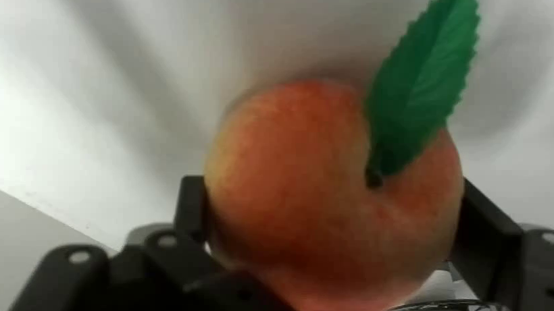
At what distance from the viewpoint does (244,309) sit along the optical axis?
86 millimetres

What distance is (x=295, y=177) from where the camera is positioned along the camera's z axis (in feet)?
0.413

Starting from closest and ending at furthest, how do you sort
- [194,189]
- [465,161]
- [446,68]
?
[446,68] < [194,189] < [465,161]

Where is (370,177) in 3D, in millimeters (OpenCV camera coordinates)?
(23, 6, 126)

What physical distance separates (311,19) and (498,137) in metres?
0.095

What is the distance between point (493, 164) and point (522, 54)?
6.7cm

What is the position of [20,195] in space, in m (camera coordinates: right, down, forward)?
(-0.115, 0.018, 0.214)

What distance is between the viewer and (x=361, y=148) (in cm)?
12.8

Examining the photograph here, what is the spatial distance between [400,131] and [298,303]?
53 mm

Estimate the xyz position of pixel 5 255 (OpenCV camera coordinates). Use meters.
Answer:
(-0.117, 0.043, 0.203)

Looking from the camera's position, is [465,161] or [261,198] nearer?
[261,198]

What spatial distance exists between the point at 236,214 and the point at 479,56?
0.273 ft

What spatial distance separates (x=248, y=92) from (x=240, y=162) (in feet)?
0.108

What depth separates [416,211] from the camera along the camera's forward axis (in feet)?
0.421

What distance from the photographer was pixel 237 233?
0.435 ft

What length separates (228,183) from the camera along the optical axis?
0.441 ft

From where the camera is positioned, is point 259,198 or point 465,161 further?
point 465,161

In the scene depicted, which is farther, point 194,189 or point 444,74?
point 194,189

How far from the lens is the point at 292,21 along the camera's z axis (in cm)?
13.4

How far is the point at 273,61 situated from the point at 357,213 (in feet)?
0.170

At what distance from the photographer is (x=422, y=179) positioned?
13.0 cm

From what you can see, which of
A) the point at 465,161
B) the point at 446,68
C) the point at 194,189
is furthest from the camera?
the point at 465,161

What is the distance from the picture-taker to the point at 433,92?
0.386ft
